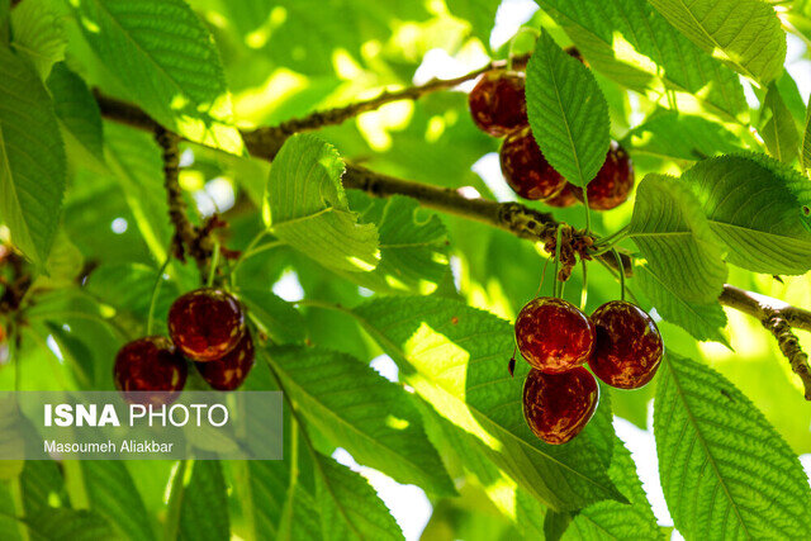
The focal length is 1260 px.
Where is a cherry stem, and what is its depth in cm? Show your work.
Position in the image: (156, 290)
Opposite edges: (147, 335), (169, 248)
Size in pixels = sqrt((169 - 147)**2 + (335 - 248)**2) = 90 px
Real size ~ 2.7 cm
Distance from the camera = focal length * real size / size in pixels = 1260 * 2.7 / 90 = 37.8 cm
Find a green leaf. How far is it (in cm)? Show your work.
Position in the image: (482, 393)
Opposite edges: (378, 299), (591, 502)
Size in pixels = sqrt((591 - 378)**2 + (502 - 299)**2) = 294 px
Real size ~ 7.7 cm
Distance from the camera = focal length * real size / size in pixels = 1260 * 7.7 / 294 = 33.0 cm
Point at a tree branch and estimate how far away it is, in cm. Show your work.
Position in the image: (387, 98)
Opposite edges: (260, 128), (529, 57)
Size in pixels = sqrt((529 - 260)**2 + (128 - 57)**2) = 278 px
Real size ~ 9.2 cm
Distance from the camera = focal length * real size / size in pixels = 1260 * 9.2 / 278 = 41.7 cm
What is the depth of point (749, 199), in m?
0.283
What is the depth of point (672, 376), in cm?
33.7
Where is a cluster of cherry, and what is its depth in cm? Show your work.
Position in the image: (526, 152)
Opposite edges: (472, 90), (612, 208)
Size in pixels = sqrt((612 - 472)**2 + (208 - 90)**2) = 183 px
Real size ~ 5.2 cm
Distance from the camera = focal length * real size / size in pixels = 1260 * 5.2 / 183 = 35.8 cm
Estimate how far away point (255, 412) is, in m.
0.392
